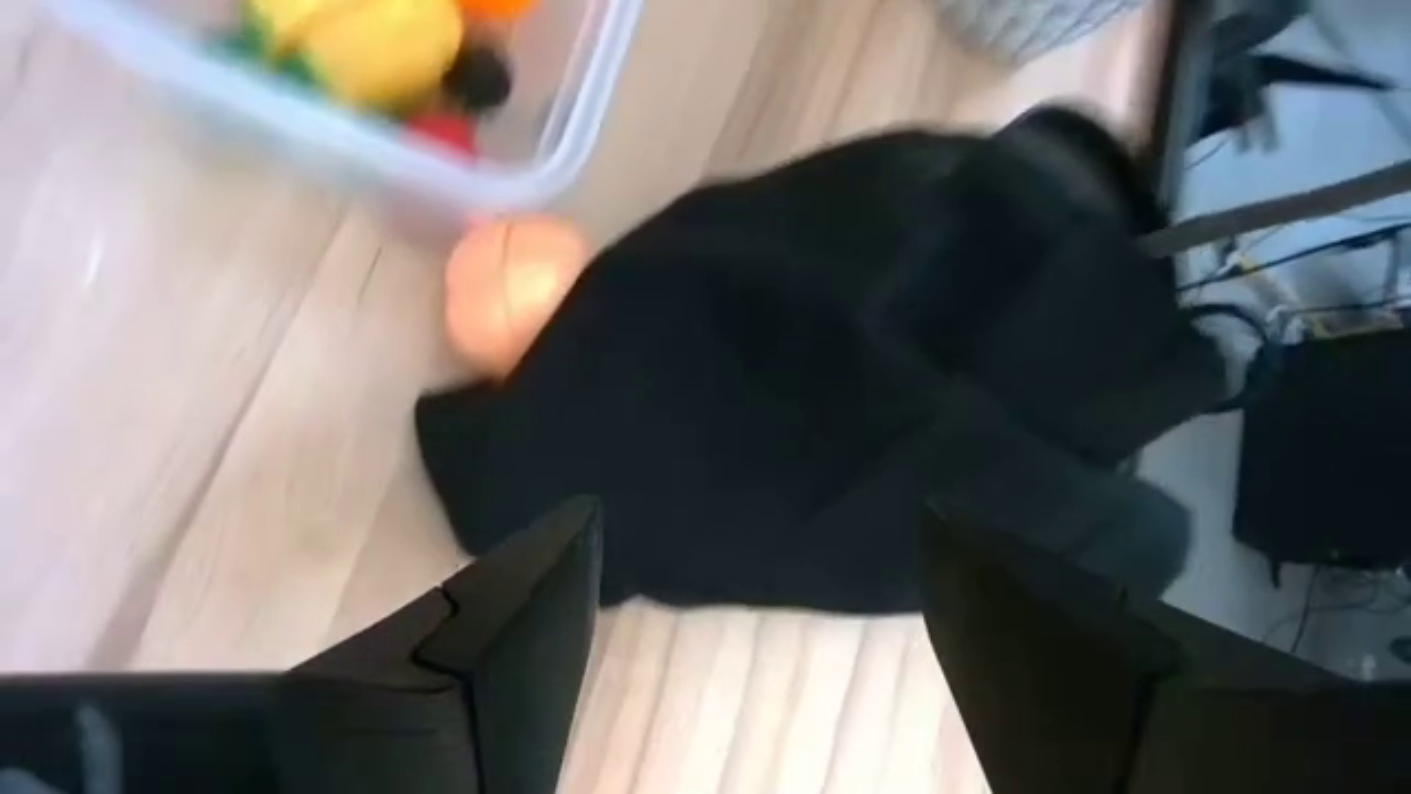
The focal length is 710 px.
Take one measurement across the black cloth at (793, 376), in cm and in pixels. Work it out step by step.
Physical span ~ 25.6 cm
Edge pixels: (418, 408), (1204, 343)
Span in pixels = sqrt((1204 - 418)**2 + (408 - 343)**2) = 789 px
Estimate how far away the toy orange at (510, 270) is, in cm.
22.2
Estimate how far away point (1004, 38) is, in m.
0.38
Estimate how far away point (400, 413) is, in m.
0.23
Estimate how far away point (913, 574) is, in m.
0.28
